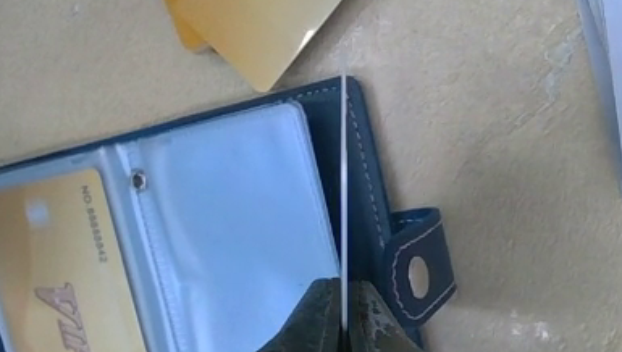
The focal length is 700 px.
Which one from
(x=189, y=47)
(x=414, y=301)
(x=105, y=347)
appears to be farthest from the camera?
(x=105, y=347)

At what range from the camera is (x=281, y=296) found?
19.9cm

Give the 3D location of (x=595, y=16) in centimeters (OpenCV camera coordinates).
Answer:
(6.7, -3.8, 16.2)

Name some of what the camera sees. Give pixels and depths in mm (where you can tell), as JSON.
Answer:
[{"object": "card", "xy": [344, 186]}, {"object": "holder", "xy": [159, 251], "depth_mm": 222}]

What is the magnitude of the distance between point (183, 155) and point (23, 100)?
0.070 metres

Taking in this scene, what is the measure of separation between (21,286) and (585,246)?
0.180 metres

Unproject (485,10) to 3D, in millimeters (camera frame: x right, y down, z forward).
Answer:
(46, -43, 181)

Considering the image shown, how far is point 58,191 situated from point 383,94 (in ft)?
0.359

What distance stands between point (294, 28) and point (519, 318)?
100 mm

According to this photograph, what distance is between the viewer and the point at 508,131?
0.601 feet

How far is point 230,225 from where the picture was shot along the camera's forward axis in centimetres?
20.4

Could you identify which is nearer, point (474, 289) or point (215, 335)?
point (474, 289)

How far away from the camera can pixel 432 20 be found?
186 millimetres

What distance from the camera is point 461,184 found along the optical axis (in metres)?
0.190

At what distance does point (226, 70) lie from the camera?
0.694 ft

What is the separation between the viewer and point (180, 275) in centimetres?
22.0

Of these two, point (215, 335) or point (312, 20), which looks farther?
point (215, 335)

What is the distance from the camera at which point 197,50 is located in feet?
0.670
